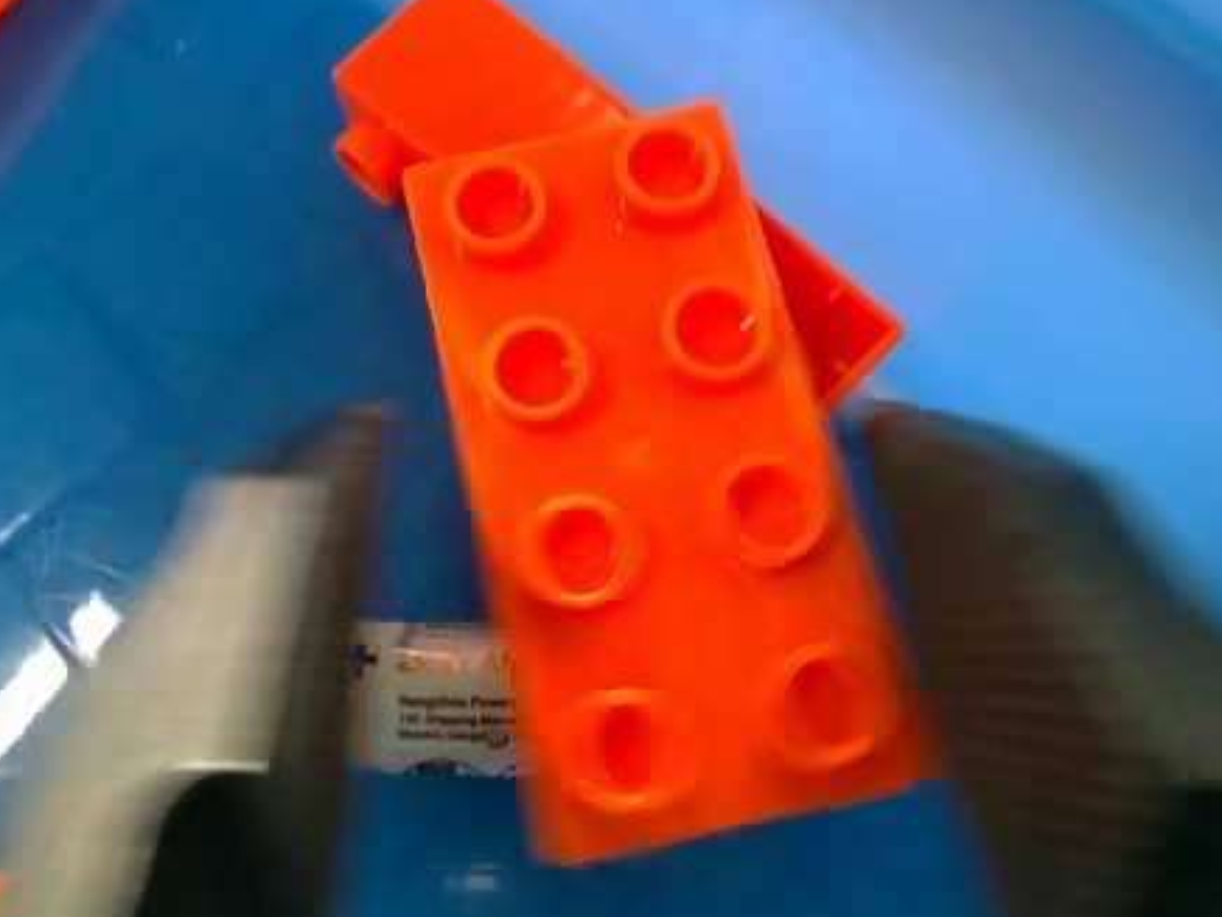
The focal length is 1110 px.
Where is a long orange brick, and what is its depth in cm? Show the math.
Position in the image: (651, 478)
Edge pixels: (583, 127), (733, 826)
Apparent size = sqrt((733 - 583)^2 + (826 - 127)^2) = 715 px
Physical size: about 6.1 cm
Depth = focal length * physical size / apparent size = 1110 * 6.1 / 715 = 9.5 cm
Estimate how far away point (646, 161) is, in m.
0.102
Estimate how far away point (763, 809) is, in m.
0.084
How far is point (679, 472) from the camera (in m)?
0.093
